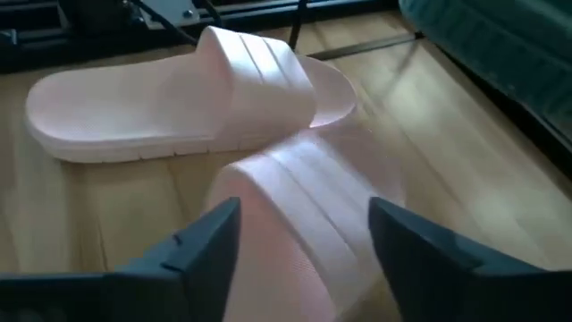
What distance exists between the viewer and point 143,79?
0.24 meters

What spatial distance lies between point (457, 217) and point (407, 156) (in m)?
0.07

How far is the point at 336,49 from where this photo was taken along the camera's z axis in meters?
0.34

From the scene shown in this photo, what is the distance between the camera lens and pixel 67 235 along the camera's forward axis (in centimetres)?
18.9

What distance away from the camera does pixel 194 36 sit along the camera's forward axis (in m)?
0.29

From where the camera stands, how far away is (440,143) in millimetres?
288

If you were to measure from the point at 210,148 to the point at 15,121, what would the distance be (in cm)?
15.2

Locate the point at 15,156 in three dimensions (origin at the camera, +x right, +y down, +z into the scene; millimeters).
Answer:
(-198, -3, 212)

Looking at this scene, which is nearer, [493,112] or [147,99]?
[147,99]

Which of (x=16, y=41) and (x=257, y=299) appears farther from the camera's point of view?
(x=16, y=41)

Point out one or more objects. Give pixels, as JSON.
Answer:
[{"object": "pale pink slide", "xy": [305, 216]}]

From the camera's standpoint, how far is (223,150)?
24.1cm

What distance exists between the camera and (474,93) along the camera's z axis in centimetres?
34.0

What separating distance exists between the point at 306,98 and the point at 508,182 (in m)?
0.21

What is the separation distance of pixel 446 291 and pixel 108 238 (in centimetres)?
20.1

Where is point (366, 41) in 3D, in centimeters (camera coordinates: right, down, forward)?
(9.9, -14.6, 35.6)

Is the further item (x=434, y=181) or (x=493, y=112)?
(x=493, y=112)

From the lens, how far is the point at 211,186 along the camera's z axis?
22.0 centimetres
